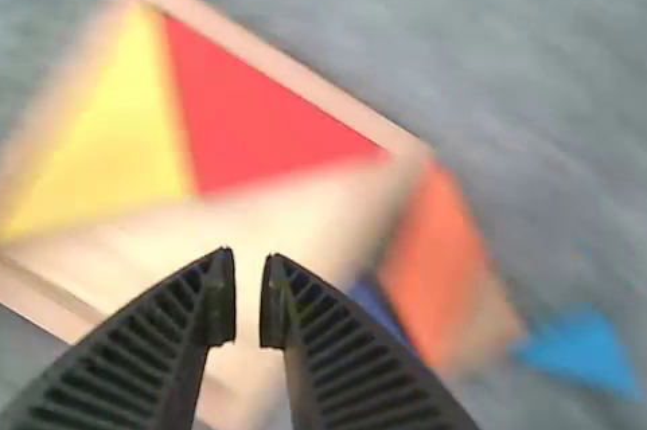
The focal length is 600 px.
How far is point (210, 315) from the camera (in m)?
0.113
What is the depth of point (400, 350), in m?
0.098
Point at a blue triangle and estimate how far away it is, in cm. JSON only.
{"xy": [579, 352], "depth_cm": 21.6}
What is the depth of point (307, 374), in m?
0.094
